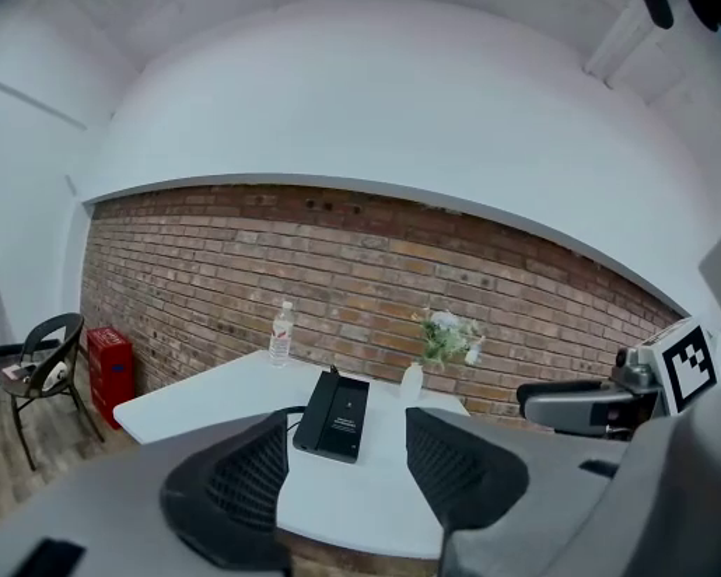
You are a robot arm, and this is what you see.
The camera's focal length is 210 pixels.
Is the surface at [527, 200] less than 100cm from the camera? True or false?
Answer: True.
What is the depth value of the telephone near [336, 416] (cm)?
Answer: 37.0cm.
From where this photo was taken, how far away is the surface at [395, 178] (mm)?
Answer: 667mm.
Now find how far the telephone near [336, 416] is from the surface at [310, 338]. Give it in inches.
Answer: 18.0in.
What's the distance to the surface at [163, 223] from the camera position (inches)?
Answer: 36.8in.
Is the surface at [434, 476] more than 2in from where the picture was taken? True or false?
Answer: True.
